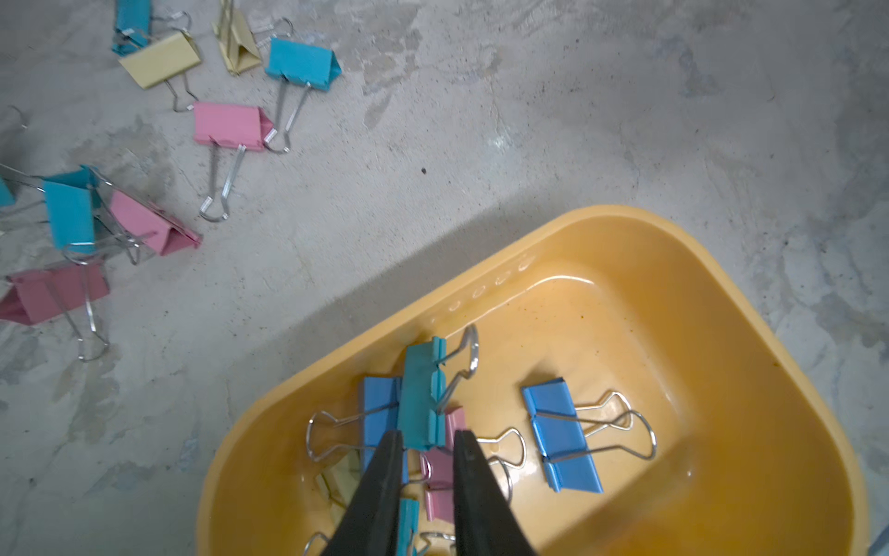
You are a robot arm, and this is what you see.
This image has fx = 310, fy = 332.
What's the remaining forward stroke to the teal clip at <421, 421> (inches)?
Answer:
1.5 inches
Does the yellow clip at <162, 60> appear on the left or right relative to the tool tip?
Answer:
Left
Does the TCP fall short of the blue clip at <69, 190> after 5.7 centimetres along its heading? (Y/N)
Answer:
Y
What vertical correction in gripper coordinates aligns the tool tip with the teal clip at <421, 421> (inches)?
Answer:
1.4 inches down
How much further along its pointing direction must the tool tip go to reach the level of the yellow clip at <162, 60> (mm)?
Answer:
223 millimetres
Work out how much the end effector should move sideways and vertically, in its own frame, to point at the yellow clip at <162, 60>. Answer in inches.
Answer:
8.2 inches to the left / 4.5 inches up
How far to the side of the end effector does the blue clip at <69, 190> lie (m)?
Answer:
0.225 metres to the left
